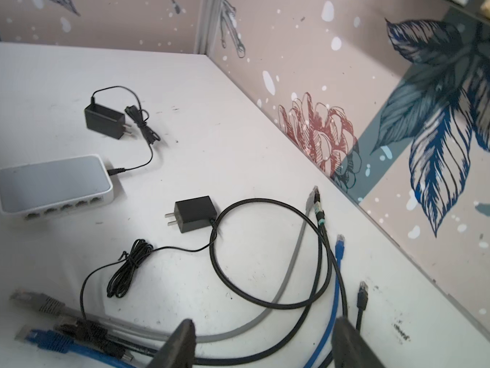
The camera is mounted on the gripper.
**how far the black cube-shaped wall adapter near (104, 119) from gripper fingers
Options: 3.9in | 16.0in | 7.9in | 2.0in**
16.0in

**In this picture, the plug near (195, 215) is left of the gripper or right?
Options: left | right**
left

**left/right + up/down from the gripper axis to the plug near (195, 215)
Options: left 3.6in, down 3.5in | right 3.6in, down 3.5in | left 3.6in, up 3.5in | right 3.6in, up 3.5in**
left 3.6in, down 3.5in

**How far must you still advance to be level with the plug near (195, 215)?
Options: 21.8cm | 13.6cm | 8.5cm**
21.8cm

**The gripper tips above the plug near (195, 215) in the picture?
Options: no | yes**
no

